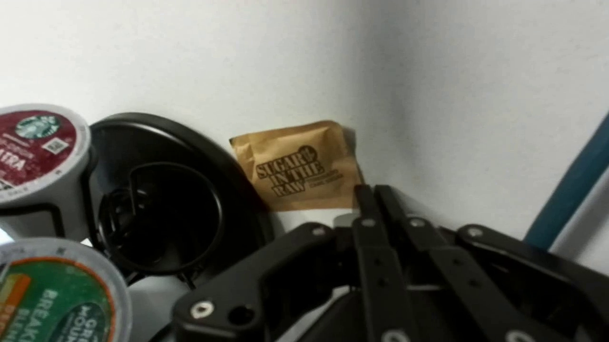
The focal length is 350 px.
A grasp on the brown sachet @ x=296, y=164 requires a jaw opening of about 6 centimetres.
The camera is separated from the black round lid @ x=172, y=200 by 17 centimetres.
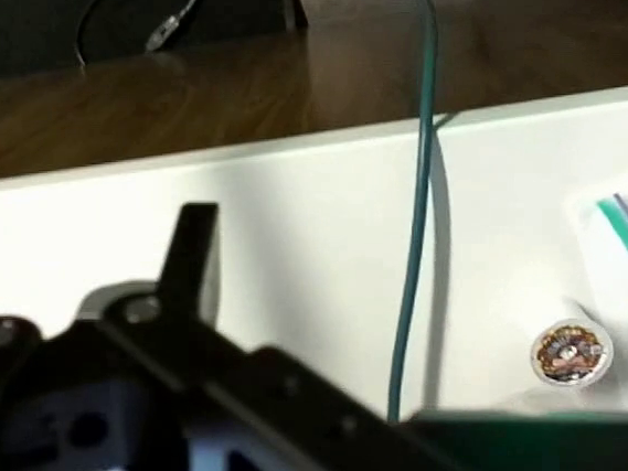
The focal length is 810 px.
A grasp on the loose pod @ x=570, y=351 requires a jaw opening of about 5 centimetres.
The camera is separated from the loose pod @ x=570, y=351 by 50 centimetres.
